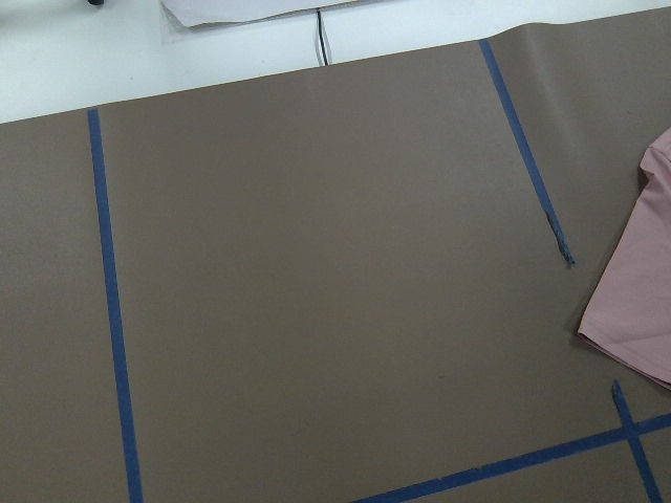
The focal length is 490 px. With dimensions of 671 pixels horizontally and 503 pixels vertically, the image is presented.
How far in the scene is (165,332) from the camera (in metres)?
0.411

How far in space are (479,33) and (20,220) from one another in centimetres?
54.8

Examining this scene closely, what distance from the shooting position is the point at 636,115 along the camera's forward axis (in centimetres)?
49.1

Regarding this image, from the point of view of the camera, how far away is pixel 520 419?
1.322ft

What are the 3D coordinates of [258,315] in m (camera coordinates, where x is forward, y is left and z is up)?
(0.418, 0.066, -0.053)

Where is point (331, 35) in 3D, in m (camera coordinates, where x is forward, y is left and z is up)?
(0.597, 0.005, 0.269)

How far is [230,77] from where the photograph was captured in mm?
574

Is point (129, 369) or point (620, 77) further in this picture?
point (620, 77)

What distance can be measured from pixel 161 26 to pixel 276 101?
0.229 meters

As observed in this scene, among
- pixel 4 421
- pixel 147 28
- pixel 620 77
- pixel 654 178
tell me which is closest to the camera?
pixel 4 421

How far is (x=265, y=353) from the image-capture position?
409mm

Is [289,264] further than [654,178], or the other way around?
[654,178]

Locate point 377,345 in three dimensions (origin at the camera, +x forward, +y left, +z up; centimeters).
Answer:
(41.5, -3.6, -7.7)

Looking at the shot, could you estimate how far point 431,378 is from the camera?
40.9 centimetres

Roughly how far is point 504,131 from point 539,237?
111mm

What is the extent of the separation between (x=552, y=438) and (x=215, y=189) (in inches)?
14.21

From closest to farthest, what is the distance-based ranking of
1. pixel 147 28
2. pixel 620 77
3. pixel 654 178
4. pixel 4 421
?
pixel 4 421 → pixel 654 178 → pixel 620 77 → pixel 147 28

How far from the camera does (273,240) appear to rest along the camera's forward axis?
43.7 cm

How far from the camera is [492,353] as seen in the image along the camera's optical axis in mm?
417

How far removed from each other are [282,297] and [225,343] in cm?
6.1

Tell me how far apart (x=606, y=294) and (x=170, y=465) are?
39.7 centimetres

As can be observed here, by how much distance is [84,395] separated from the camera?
0.394m
